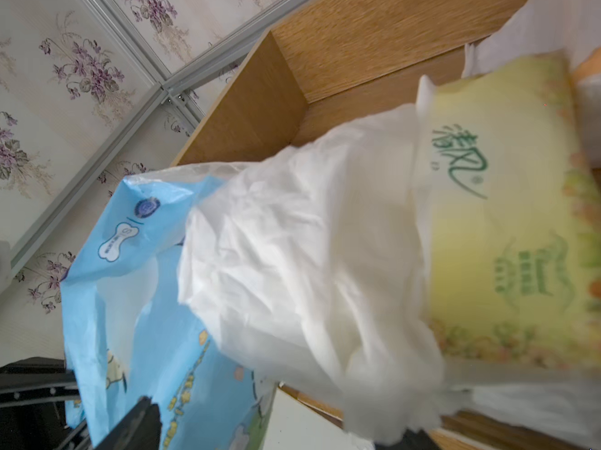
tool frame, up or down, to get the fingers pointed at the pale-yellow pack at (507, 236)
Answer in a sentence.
To aim directly at the pale-yellow pack at (507, 236), the end effector must shift, in its own frame, up.
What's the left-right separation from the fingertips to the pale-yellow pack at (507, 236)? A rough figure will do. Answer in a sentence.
For the fingers to line up with the pale-yellow pack at (507, 236), the hand should shift 0.07 meters to the right.
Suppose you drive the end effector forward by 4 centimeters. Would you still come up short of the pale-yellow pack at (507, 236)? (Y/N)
N
